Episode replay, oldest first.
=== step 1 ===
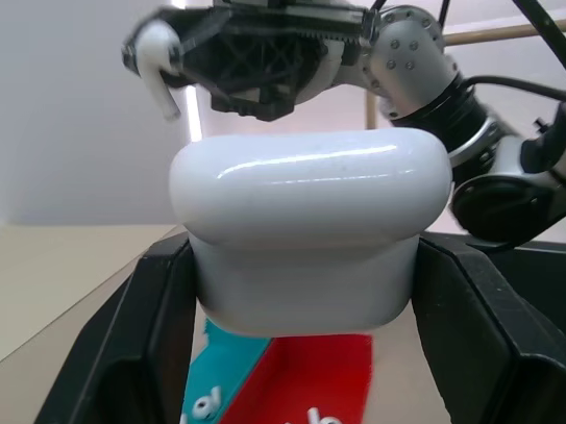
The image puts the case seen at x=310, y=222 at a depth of 7.4 cm.
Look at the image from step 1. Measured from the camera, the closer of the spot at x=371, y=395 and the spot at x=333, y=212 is the spot at x=333, y=212.
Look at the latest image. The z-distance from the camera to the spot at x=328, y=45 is 21.0 cm.
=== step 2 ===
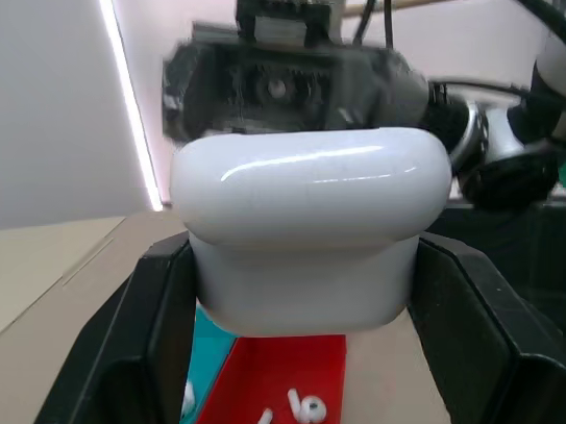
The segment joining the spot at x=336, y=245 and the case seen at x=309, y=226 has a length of 0.8 cm.
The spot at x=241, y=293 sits 8.9 cm from the camera.
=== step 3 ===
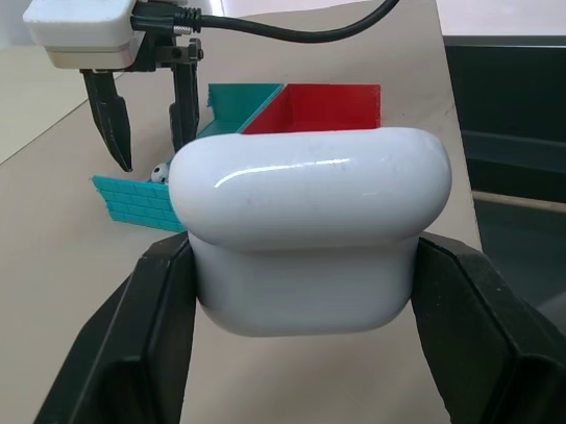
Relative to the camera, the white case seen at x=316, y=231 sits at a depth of 7.3 cm.
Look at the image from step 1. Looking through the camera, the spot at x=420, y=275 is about 9.2 cm away.
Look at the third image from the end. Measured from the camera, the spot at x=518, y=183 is 28.5 cm away.
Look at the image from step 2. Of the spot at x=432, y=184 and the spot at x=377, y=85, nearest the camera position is the spot at x=432, y=184.
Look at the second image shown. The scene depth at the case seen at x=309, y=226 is 7.3 cm.
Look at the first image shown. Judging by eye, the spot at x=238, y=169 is 7.3 cm from the camera.
